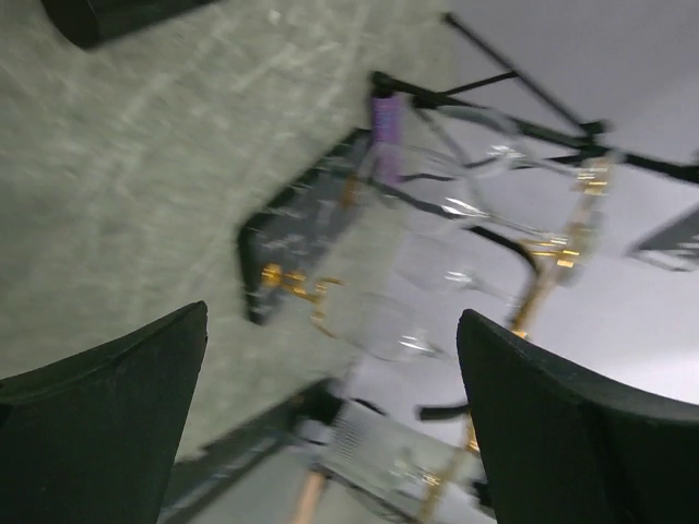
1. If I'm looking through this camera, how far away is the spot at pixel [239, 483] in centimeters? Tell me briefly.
Looks like 65.4 cm.
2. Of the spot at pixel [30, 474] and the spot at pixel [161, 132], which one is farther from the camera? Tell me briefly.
Looks like the spot at pixel [161, 132].
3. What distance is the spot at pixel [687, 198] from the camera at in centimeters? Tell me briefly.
That's 94.3 cm.
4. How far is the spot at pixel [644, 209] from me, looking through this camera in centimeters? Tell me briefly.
It's roughly 96.7 cm from the lens.
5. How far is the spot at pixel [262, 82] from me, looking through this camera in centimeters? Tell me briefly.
Roughly 35.0 cm.
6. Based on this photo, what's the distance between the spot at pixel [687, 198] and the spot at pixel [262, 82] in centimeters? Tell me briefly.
101.9 cm
